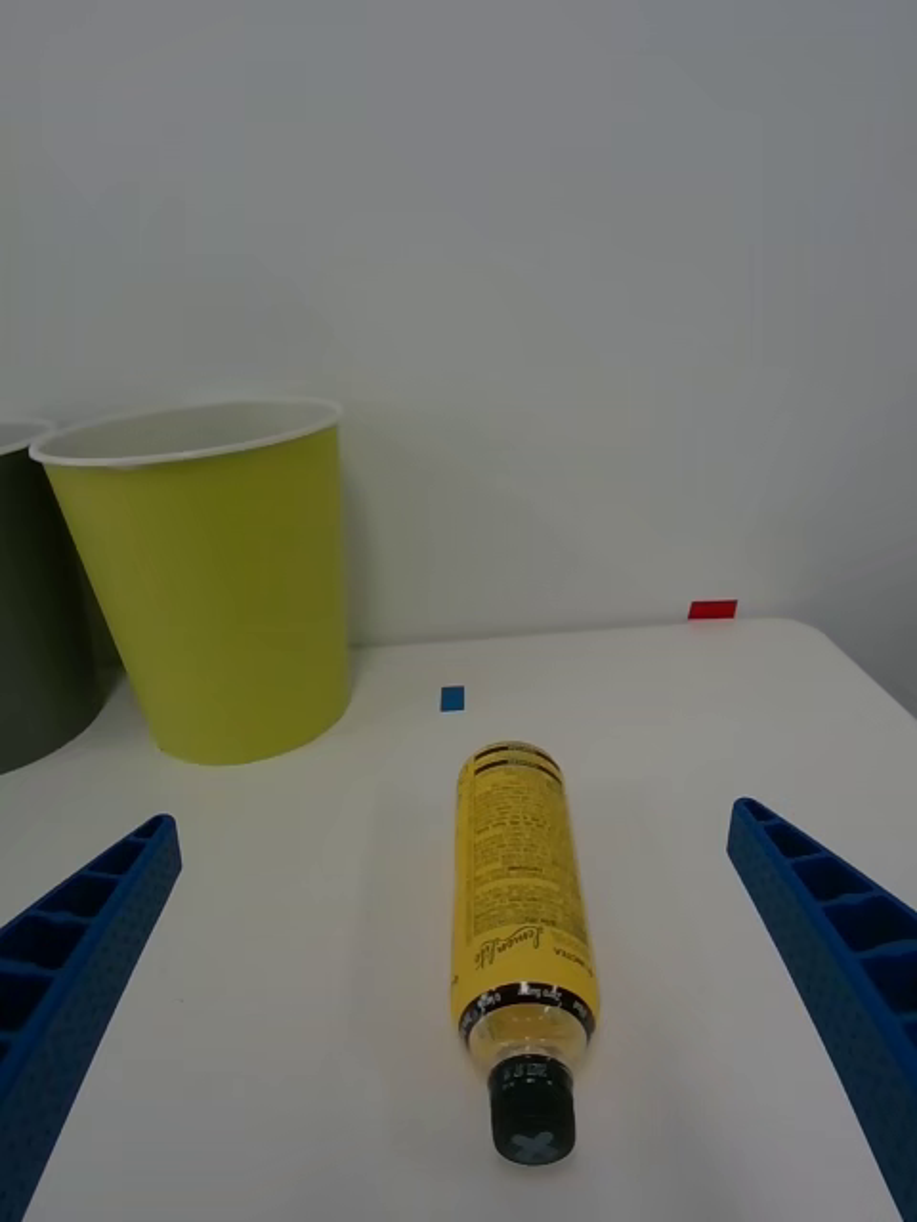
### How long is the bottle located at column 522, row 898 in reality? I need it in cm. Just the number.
20.4

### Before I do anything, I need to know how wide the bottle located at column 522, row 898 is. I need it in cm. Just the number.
6.0

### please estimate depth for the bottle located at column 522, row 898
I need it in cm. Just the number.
32.8

